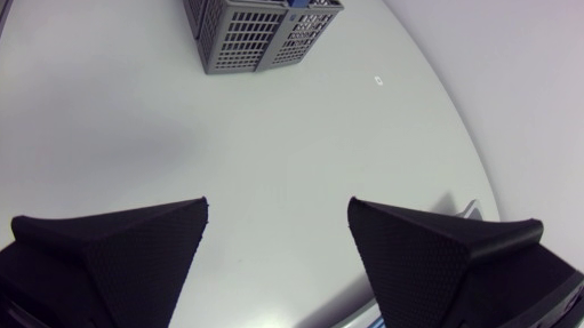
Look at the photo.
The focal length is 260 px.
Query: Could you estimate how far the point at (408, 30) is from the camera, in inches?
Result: Depth: 23.5 in.
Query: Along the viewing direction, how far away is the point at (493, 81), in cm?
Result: Roughly 46.4 cm from the viewpoint.
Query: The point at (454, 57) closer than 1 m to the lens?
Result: Yes.
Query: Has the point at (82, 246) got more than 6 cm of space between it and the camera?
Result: No.
